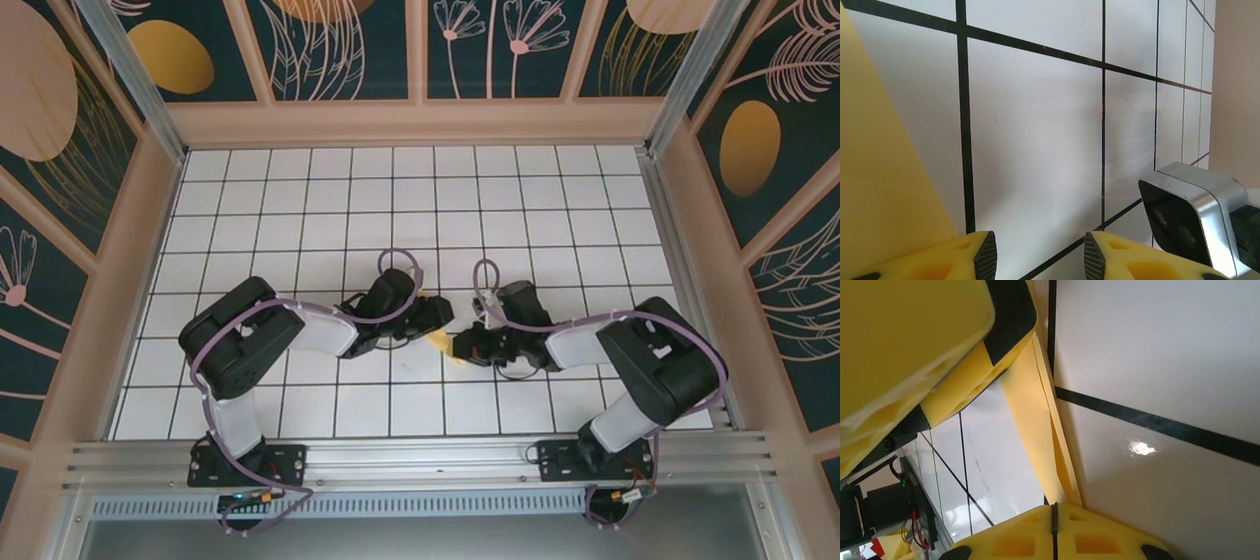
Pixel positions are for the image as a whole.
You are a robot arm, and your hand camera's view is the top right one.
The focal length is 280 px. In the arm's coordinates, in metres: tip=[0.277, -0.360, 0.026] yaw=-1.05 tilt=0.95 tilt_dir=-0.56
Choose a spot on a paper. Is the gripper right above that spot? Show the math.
Paper: at (870, 148)
Spot straight below the gripper: (998, 228)
Gap right in the image ≈ -0.045 m
Gap up in the image ≈ 0.035 m
Image right, in the arm's axes = (cos(yaw), sin(yaw)) = (cos(-1.05), sin(-1.05)) = (0.498, -0.867)
Image up, in the arm's axes = (-sin(yaw), cos(yaw)) = (0.867, 0.498)
Move = gap right × image right + gap up × image up = -0.045 × (0.498, -0.867) + 0.035 × (0.867, 0.498) = (0.008, 0.056) m
New position = tip + move = (0.277, -0.360) + (0.008, 0.056) = (0.285, -0.304) m
Length of the move = √(0.008² + 0.056²) = 0.057 m
Lined up (within 0.02 m)? 0.057 ≥ 0.02, so no
